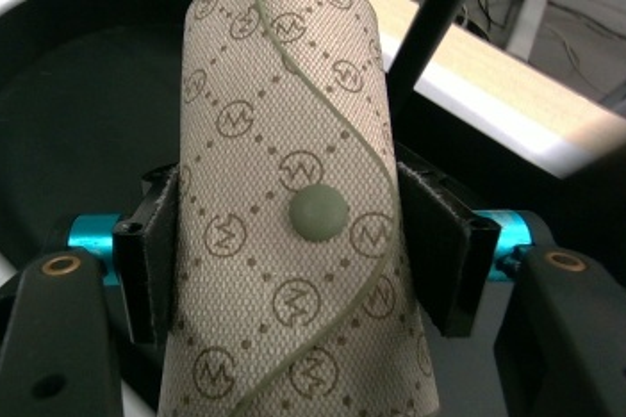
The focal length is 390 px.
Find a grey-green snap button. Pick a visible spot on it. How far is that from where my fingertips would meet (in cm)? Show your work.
Where the fingertips would meet: at (288, 236), depth: about 11.2 cm
Grey-green snap button: at (318, 204), depth: about 8.2 cm
Forward = object depth - fingertip depth = 8.2 - 11.2 = -3.0 cm
Right of the fingertips: about 0.4 cm
Down from the fingertips: about -0.9 cm
Straight-line distance = sqrt(forward^2 + right^2 + down^2) = sqrt((-3.0)^2 + 0.4^2 + (-0.9)^2) = 3.2 cm
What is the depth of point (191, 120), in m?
0.095
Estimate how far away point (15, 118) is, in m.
0.166
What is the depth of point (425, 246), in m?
0.086
